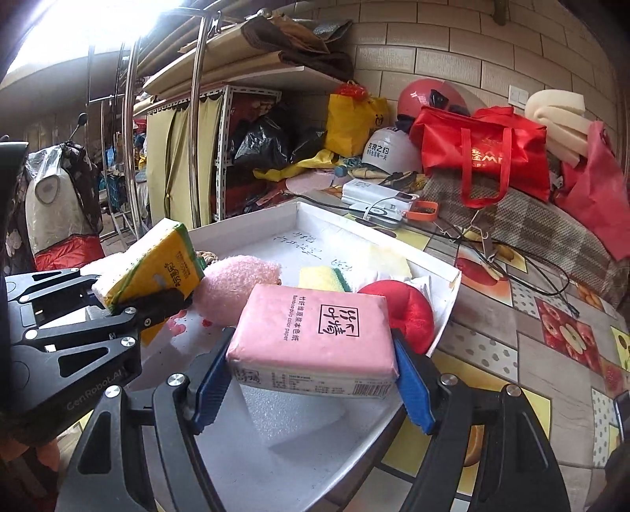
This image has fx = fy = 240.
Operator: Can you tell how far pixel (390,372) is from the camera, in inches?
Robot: 3.5 in
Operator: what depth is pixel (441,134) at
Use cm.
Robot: 48.5 cm
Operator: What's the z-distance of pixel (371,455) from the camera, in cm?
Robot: 11.3 cm
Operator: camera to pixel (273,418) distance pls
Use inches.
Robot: 5.1 in
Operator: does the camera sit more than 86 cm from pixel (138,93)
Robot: yes
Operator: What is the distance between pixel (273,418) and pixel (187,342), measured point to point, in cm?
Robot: 8.9 cm
